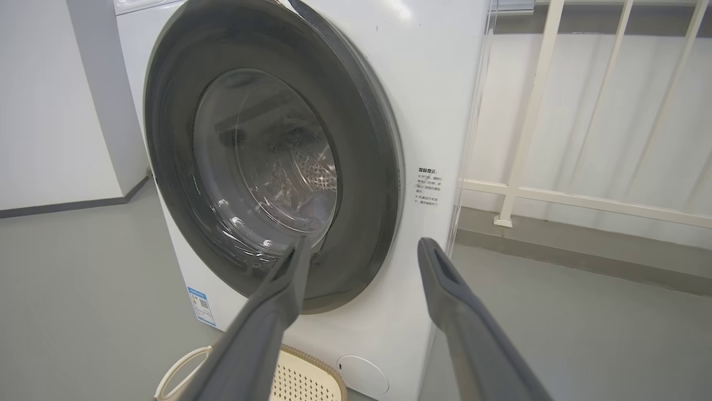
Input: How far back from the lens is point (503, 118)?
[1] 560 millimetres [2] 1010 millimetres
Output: 2
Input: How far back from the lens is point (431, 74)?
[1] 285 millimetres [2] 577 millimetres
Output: 1
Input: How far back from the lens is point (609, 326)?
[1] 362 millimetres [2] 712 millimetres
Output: 2
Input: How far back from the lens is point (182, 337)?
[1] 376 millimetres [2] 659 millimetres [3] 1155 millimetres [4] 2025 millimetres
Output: 2
